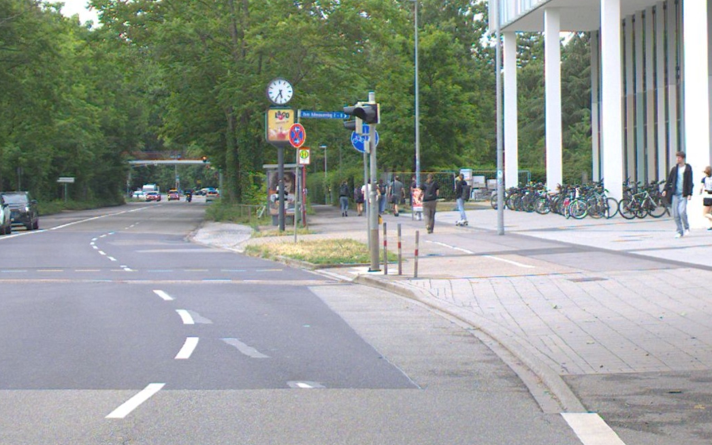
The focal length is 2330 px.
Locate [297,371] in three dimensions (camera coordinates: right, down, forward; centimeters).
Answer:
(-49, 123, 1939)

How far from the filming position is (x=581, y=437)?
1425 cm

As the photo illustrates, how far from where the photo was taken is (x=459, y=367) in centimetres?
1990

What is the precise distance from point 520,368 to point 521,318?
23.2 ft

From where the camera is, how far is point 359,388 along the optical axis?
17.7 m

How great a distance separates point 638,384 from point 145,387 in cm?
375

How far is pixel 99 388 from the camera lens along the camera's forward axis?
58.3 ft

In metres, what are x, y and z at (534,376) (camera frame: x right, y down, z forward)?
(1.47, 1.26, 19.22)

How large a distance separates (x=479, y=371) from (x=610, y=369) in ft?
3.61

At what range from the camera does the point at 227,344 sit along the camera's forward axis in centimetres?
2293

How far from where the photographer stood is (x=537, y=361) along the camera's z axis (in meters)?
20.8

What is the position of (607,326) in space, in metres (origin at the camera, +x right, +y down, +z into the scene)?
(2.62, 1.08, 24.27)

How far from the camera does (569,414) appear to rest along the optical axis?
51.7 ft

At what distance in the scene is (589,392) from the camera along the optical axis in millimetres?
17131

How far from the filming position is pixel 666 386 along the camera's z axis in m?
17.5
